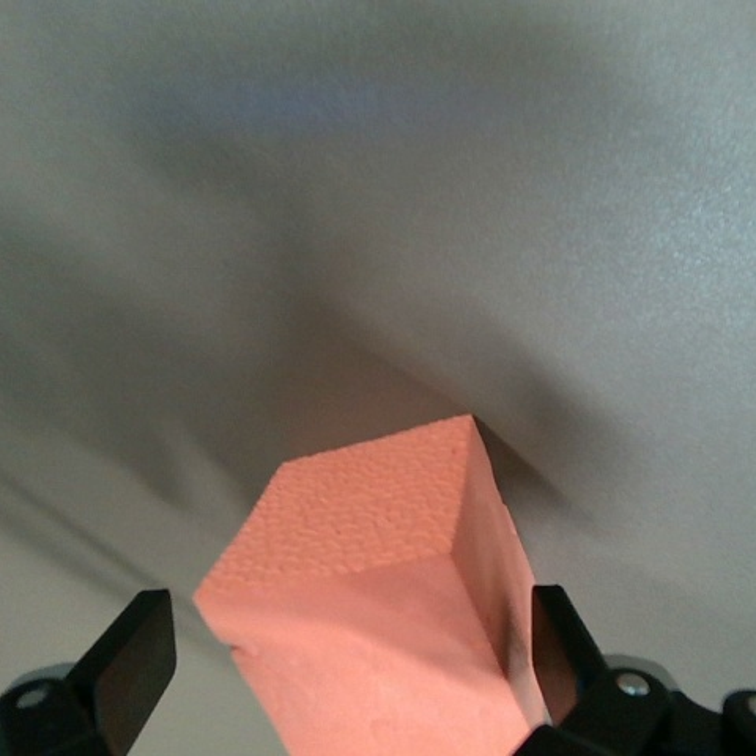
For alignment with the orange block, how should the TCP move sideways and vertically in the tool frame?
0.5 centimeters right and 2.2 centimeters up
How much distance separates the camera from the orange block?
11.9 centimeters
